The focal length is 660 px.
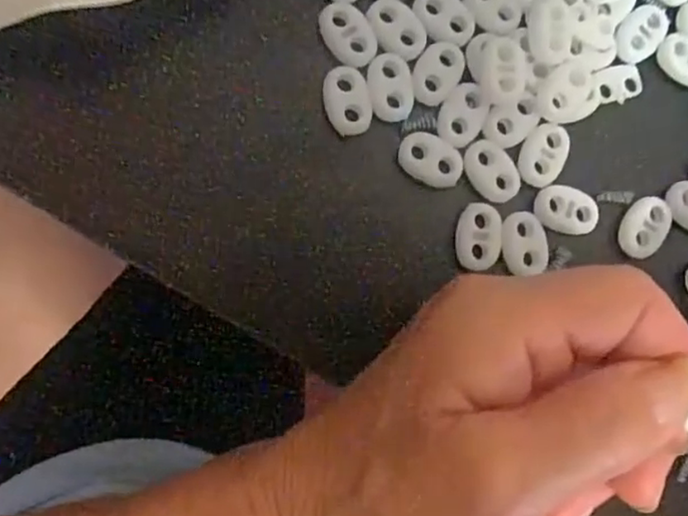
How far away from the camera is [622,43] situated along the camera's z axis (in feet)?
0.77

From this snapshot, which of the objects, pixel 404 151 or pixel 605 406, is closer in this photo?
pixel 605 406

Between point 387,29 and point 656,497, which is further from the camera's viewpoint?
point 387,29

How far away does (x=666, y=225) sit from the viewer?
0.23 meters

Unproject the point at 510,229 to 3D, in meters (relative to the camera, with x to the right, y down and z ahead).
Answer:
(0.057, -0.010, 0.223)

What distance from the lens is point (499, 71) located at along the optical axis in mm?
218

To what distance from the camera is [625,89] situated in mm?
237

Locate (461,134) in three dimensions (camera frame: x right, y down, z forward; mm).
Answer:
(40, -42, 223)

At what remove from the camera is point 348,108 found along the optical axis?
0.711ft

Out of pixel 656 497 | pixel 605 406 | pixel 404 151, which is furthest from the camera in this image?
pixel 404 151

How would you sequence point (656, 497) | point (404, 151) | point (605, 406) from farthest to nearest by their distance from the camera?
point (404, 151)
point (656, 497)
point (605, 406)

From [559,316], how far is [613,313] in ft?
0.05

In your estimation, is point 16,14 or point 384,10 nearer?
point 16,14

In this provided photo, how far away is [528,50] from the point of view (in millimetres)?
225

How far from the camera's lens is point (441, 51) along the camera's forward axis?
224 mm

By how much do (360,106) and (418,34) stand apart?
3.3 centimetres

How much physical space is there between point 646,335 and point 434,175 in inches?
3.44

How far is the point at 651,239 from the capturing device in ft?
0.75

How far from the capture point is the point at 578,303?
157 millimetres

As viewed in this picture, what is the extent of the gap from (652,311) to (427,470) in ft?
0.23

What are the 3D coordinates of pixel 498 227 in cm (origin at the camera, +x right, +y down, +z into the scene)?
(5.2, -1.0, 22.1)

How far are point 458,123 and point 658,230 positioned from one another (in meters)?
0.08
